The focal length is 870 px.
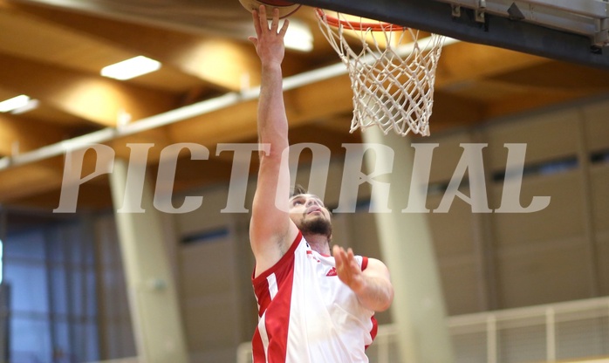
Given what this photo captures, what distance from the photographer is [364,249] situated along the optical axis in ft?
66.0

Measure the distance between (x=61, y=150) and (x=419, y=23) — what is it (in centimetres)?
1159

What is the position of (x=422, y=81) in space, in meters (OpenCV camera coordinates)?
(0.81, -0.69, 5.98)

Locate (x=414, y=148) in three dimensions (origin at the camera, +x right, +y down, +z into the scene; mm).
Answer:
(2086, -618, 16484)

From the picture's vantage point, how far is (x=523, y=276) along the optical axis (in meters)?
18.0

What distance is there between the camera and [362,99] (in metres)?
5.84

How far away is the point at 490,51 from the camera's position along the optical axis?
12.4 metres

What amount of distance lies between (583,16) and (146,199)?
11740mm

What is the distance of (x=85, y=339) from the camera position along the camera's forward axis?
23.4 metres

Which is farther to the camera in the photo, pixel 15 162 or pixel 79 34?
pixel 15 162

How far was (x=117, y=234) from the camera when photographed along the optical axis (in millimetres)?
24156

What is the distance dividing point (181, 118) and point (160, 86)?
130 centimetres

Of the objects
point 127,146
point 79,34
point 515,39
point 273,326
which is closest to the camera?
point 273,326

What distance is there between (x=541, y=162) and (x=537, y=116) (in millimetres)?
975

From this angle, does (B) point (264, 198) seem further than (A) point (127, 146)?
No

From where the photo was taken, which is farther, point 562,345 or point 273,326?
point 562,345

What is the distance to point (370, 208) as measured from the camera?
19516 mm

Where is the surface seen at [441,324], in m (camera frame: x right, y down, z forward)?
(2.09, 2.18, 13.34)

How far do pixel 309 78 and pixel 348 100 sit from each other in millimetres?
790

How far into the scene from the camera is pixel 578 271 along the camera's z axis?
1739cm

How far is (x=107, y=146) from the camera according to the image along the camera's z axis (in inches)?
608

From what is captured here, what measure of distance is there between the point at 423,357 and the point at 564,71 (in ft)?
19.3

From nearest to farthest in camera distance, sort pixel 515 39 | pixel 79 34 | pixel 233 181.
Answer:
pixel 515 39, pixel 79 34, pixel 233 181
